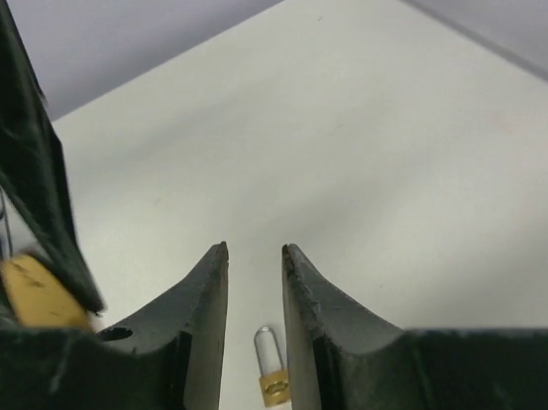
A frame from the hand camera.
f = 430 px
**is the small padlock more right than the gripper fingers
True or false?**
True

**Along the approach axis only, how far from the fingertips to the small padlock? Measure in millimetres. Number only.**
42

